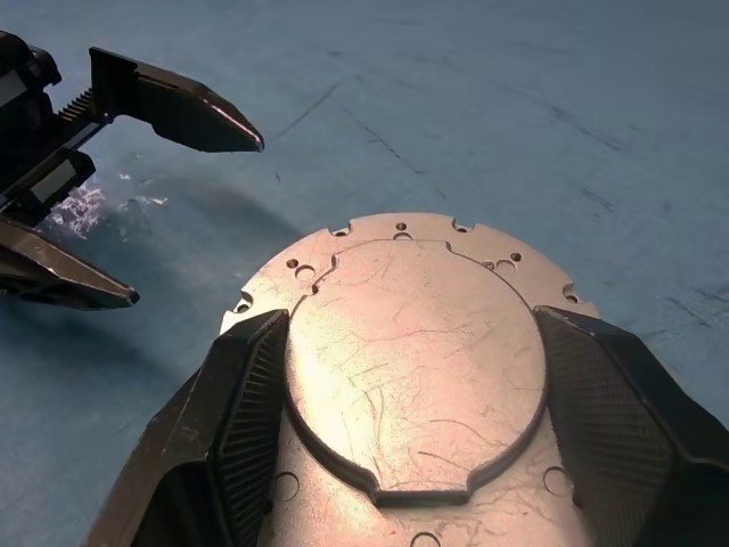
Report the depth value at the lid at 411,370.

Maybe 9.2 cm.

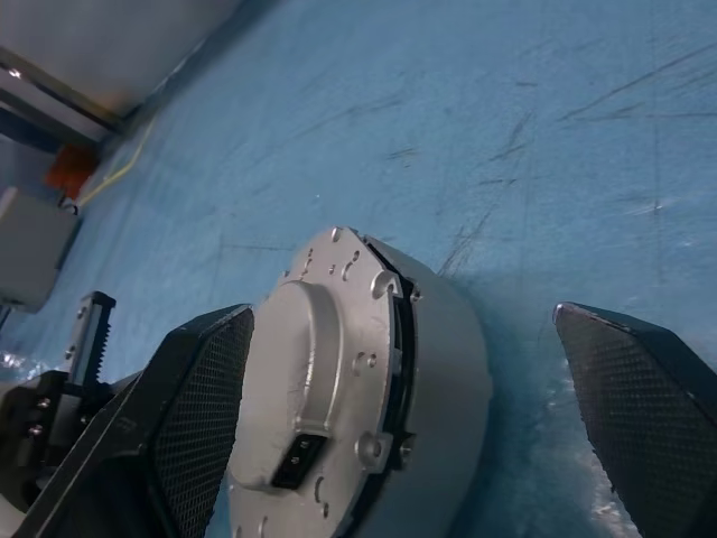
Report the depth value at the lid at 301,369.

Maybe 11.1 cm.

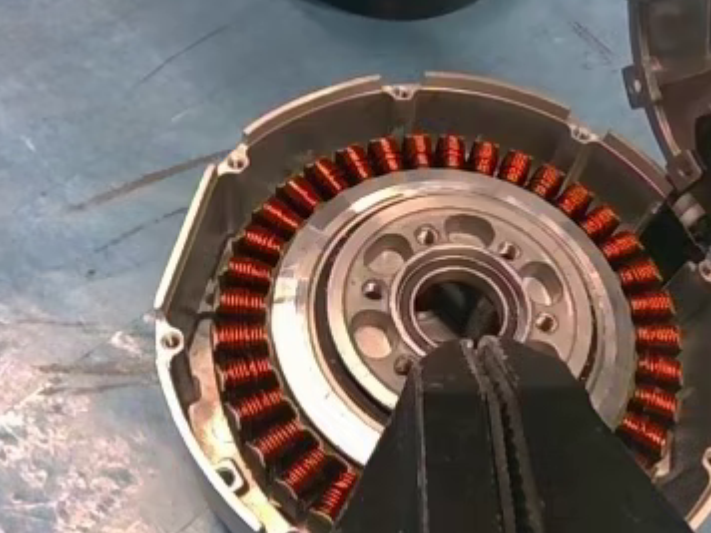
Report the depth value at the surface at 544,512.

Maybe 6.4 cm.

